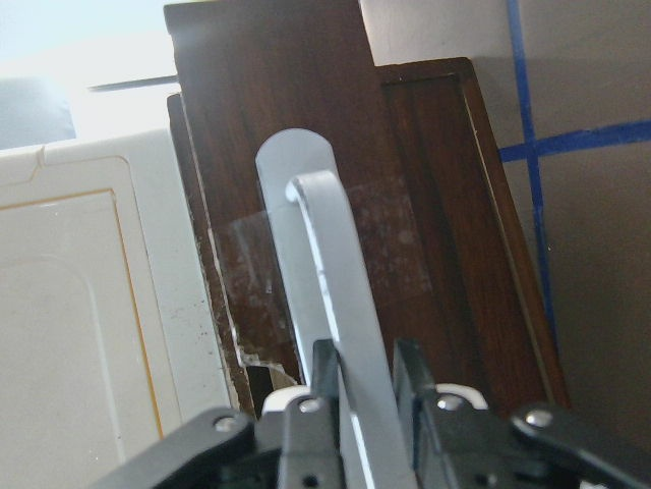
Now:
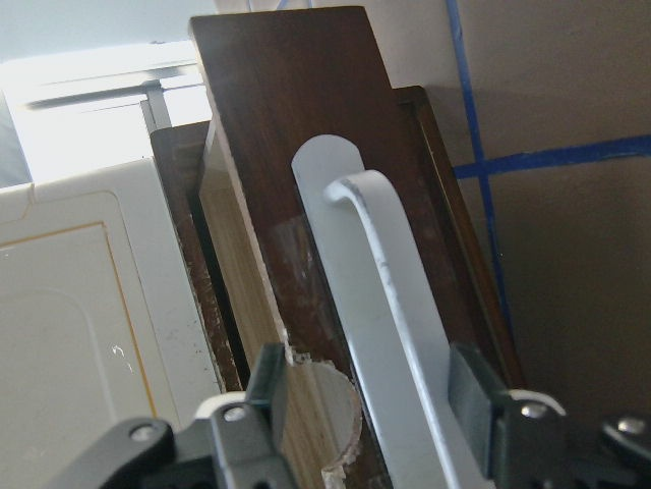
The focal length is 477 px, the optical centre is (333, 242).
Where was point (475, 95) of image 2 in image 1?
[528, 64]
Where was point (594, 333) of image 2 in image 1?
out of view
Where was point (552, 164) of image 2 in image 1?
[616, 143]
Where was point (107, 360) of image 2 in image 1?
[107, 334]
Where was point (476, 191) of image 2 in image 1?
[524, 175]
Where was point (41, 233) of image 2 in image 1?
[48, 197]
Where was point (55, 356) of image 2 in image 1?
[54, 326]
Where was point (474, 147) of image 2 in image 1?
[524, 125]
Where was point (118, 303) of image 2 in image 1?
[123, 275]
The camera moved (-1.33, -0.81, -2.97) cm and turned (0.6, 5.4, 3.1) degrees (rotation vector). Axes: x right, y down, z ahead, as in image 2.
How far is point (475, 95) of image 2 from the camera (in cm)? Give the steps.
Same point in image 1: (528, 64)
Lens distortion: small
Without the rotation = (528, 64) rotated by (-0.6, -5.4, -3.1) degrees = (467, 67)
Shift in y = 67 - 95 = -28 px
Pixels from centre = 67 - 242 = -175 px
Depth = (focal length * move down - pixels from centre * move ahead) / shift = (477 * (-0.81) - (-175) * (-2.97)) / (-28) = (-386.37 - 519.75) / (-28) = -906.12 / (-28) = 32.4 cm
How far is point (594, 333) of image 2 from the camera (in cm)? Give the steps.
Same point in image 1: out of view, so can't triangulate
Estimated depth: about 28.2 cm
